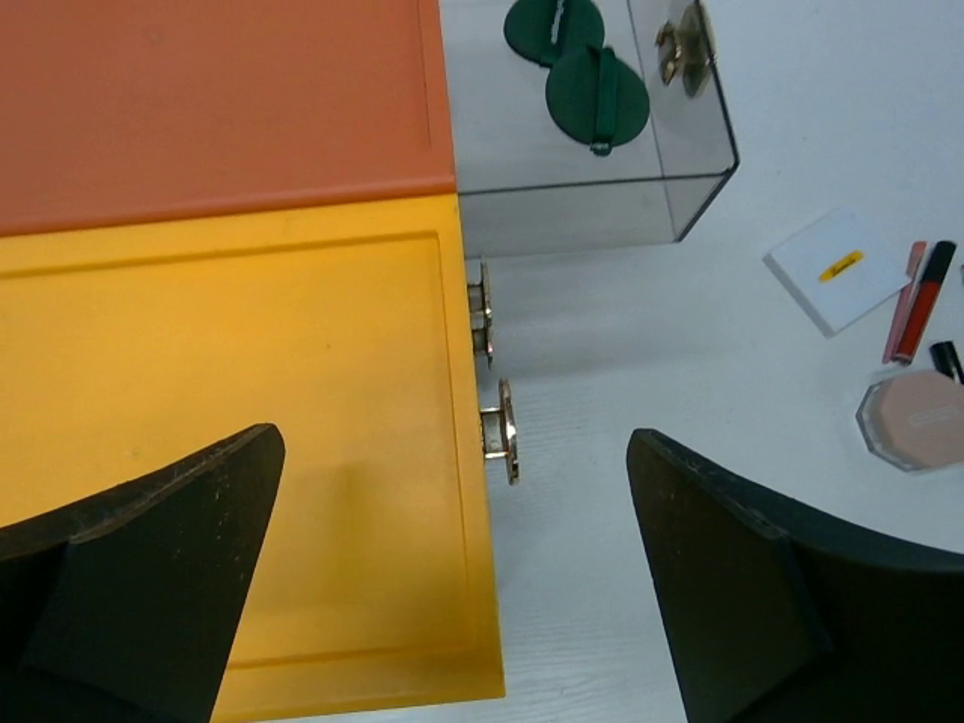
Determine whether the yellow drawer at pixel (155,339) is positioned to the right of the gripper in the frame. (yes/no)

No.

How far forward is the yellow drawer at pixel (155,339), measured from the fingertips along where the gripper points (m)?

0.051

